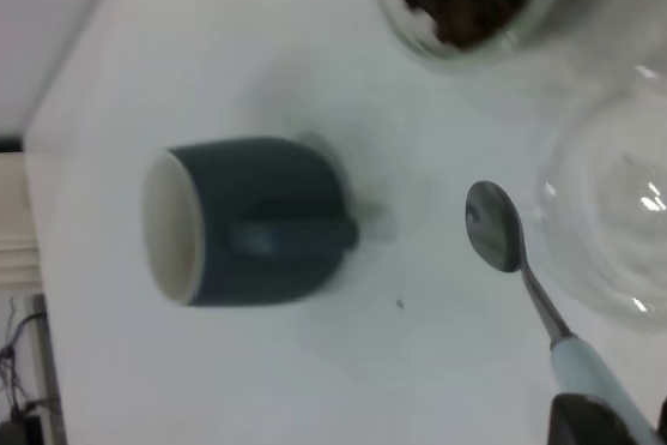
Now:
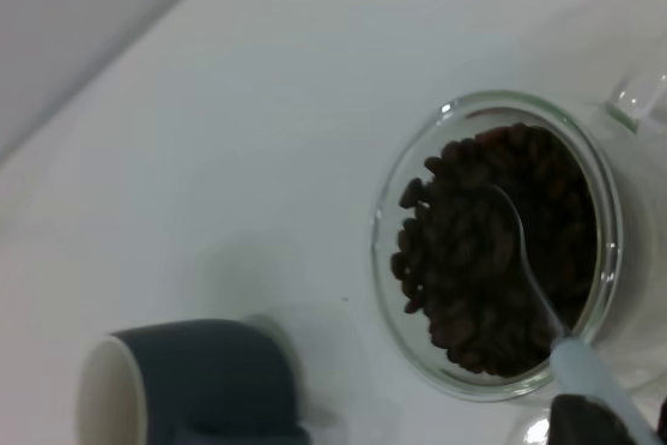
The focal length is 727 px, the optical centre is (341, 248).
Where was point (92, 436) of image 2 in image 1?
[160, 255]
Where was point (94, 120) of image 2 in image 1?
[131, 0]
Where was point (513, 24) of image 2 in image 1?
out of view
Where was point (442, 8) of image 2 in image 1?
out of view
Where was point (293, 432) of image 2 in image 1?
[341, 220]
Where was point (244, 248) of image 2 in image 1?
[280, 75]
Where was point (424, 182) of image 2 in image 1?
out of view
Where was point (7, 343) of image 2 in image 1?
[92, 240]
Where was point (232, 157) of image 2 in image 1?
out of view
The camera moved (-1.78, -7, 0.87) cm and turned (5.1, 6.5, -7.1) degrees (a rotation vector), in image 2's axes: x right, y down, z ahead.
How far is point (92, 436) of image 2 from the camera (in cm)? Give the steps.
Same point in image 1: (160, 255)
Lens distortion: small
Without the rotation = (160, 255) rotated by (-5.1, -6.5, 7.1) degrees = (65, 293)
Shift in y = 293 − 436 = -143 px
Pixels from centre = 293 − 248 = 45 px
Depth = (focal length × move down − pixels from centre × move ahead) ÷ shift = (727 × (-7) − 45 × 0.87) ÷ (-143) = (-5089 − 39.15) ÷ (-143) = -5128.15 ÷ (-143) = 35.9 cm
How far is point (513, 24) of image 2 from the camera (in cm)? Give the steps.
Same point in image 1: out of view, so can't triangulate
Estimated depth ≈ 29.2 cm
